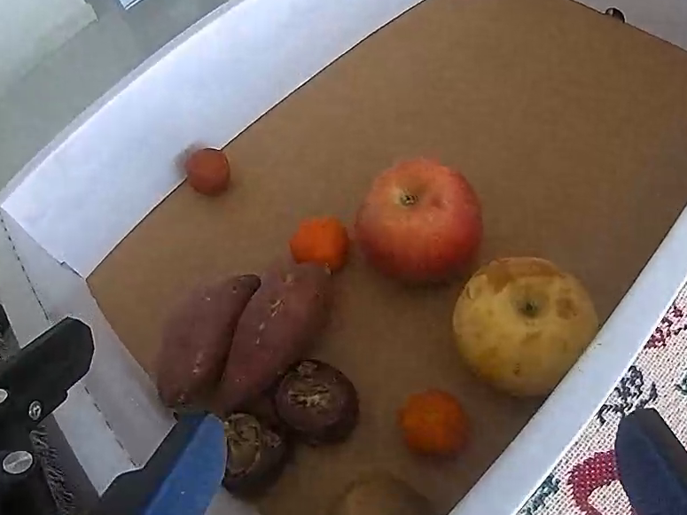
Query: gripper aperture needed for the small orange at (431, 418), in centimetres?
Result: Approx. 3.0 centimetres
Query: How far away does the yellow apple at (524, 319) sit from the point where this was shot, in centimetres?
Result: Approx. 22.3 centimetres
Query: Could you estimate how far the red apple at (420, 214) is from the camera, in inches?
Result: Approx. 10.0 inches
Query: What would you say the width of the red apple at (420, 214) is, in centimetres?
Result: Approx. 6.0 centimetres
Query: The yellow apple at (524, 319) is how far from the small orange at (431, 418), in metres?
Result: Approx. 0.059 metres
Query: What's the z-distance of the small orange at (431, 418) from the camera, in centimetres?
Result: Approx. 23.1 centimetres
